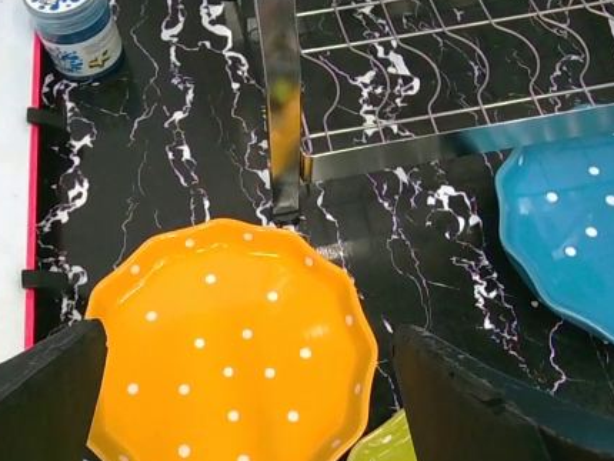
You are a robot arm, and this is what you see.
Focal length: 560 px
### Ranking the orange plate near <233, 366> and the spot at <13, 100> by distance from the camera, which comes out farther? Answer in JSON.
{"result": "spot at <13, 100>"}

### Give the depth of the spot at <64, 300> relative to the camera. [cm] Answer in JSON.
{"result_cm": 38.3}

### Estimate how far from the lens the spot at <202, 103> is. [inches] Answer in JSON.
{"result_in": 18.7}

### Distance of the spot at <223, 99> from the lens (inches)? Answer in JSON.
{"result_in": 18.8}

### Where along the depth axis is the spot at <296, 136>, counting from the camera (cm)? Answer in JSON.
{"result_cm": 33.8}

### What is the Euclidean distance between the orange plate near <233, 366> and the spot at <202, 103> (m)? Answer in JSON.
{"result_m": 0.234}

